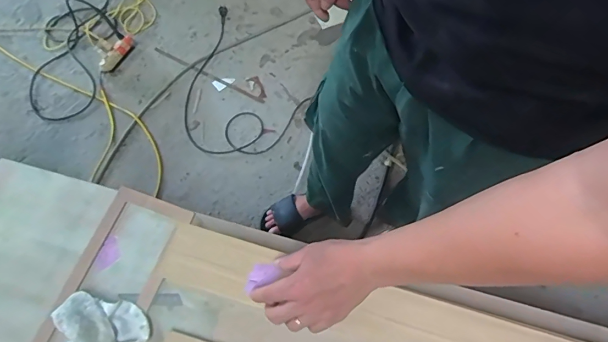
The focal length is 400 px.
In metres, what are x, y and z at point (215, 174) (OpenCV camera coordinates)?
(-0.299, 0.010, 1.350)

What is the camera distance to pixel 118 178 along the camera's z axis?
1345 millimetres

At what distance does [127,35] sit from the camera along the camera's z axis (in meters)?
1.526

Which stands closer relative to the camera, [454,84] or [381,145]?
[454,84]

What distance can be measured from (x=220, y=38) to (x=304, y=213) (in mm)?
796

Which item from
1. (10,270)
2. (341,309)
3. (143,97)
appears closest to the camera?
(341,309)

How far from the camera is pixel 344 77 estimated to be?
0.617 m

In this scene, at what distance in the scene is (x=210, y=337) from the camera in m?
0.623

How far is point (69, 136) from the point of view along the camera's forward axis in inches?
55.48

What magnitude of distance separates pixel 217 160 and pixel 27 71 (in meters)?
0.819

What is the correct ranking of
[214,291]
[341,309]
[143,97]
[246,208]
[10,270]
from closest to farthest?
[341,309] < [214,291] < [10,270] < [246,208] < [143,97]

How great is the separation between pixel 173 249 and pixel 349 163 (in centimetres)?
37.7

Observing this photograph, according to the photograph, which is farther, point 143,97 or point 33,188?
point 143,97

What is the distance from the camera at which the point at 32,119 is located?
1433 millimetres

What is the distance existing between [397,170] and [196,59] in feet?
2.797

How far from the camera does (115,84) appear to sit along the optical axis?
147.6 centimetres

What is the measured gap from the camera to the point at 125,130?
1.407 metres

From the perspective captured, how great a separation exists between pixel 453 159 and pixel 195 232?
14.44 inches

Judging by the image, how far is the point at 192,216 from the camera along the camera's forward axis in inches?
26.43

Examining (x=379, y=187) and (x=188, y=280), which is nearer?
(x=188, y=280)

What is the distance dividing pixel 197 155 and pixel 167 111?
208 millimetres

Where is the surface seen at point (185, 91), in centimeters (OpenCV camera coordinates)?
(-43.4, -29.1, 145.9)

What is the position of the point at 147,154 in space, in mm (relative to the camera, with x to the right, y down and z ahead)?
(-545, -58, 1384)
